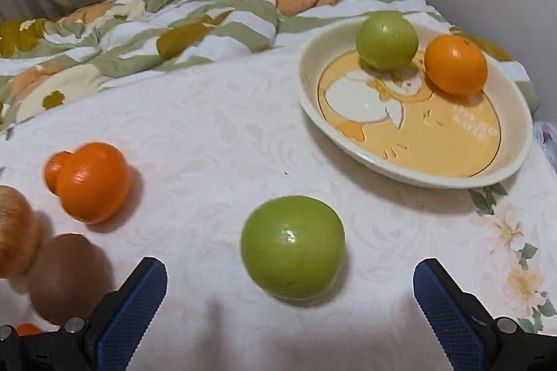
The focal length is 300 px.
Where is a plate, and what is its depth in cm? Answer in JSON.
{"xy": [513, 158], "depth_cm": 15.6}
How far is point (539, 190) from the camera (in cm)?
16.9
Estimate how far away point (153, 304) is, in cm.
9.3
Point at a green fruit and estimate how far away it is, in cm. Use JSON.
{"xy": [293, 247], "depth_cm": 12.2}
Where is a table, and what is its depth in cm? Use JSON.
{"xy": [209, 120], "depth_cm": 22.9}
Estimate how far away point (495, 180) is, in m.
0.145
